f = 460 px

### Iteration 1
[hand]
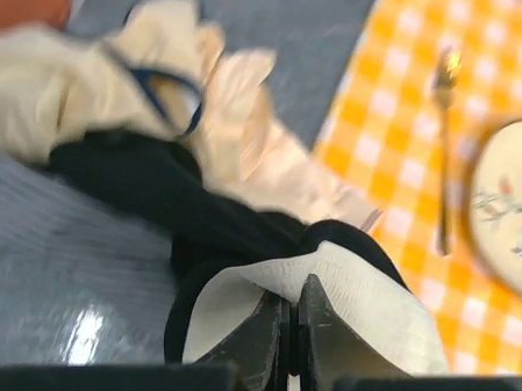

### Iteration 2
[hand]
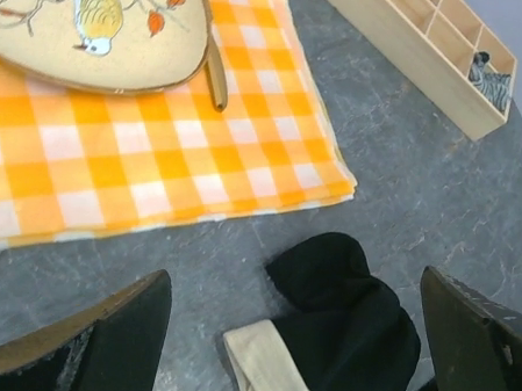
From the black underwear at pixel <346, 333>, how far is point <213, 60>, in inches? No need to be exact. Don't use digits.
Eleven inches.
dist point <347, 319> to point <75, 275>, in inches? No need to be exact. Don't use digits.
Eight inches.
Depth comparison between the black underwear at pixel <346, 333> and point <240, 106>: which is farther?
Point <240, 106>.
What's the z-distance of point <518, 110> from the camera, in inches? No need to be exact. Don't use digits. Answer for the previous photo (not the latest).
Nineteen inches.
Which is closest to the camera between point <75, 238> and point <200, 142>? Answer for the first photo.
Point <75, 238>.
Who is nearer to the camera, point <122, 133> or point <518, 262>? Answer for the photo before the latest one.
Point <122, 133>.
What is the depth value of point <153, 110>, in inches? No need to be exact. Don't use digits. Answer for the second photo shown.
Fifteen inches.
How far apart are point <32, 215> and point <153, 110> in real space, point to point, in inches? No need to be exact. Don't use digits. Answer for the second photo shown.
Five inches.
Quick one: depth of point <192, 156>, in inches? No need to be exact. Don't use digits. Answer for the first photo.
Thirteen inches.
